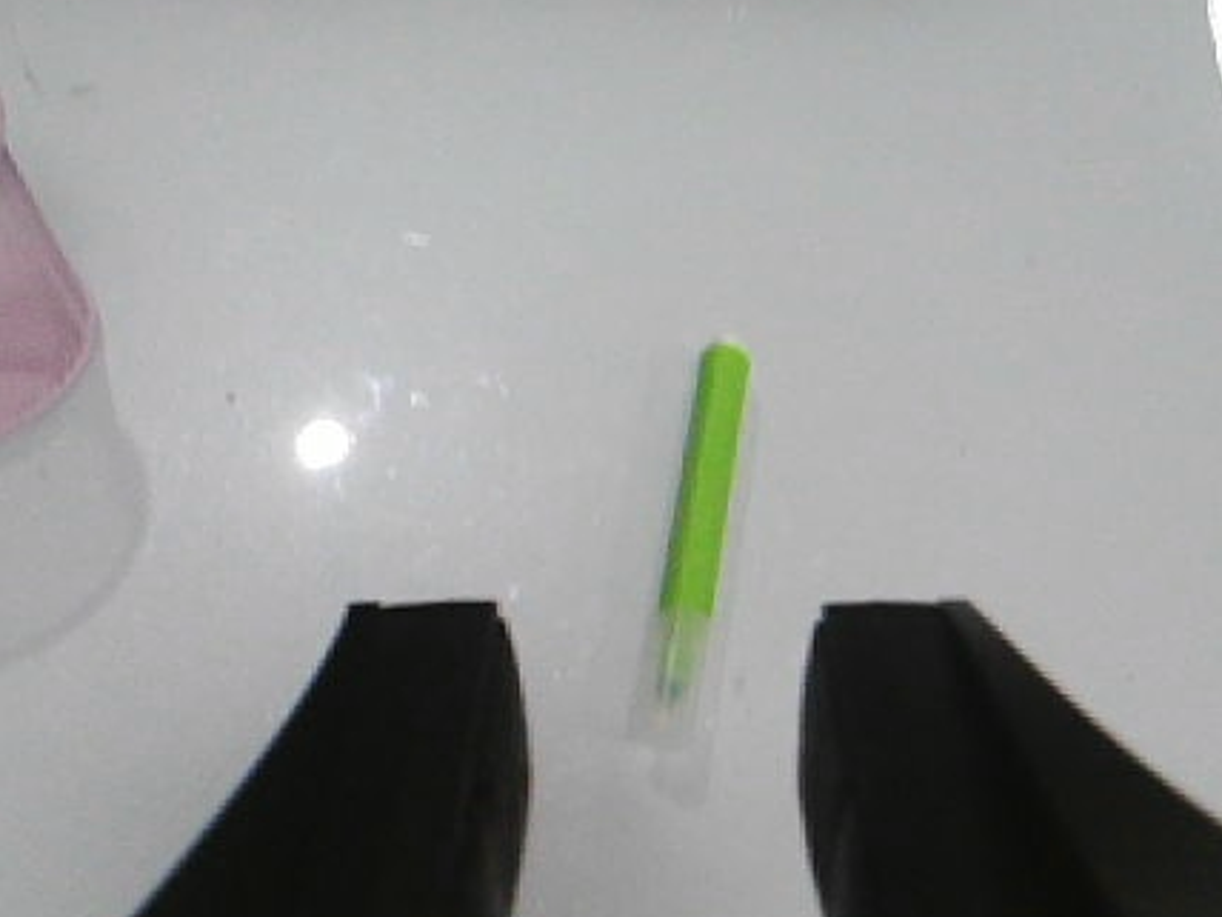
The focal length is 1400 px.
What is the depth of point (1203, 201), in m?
0.491
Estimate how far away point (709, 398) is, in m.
0.427
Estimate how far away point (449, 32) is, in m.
0.538
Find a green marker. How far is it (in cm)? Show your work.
Pixel: (700, 512)
Endpoints: (670, 710), (731, 343)
Span in pixels = sqrt((731 - 670)^2 + (710 - 343)^2) = 372 px
Actual span ≈ 11.3 cm
Depth = focal length * actual span / span in pixels = 1400 * 11.3 / 372 = 42.5 cm
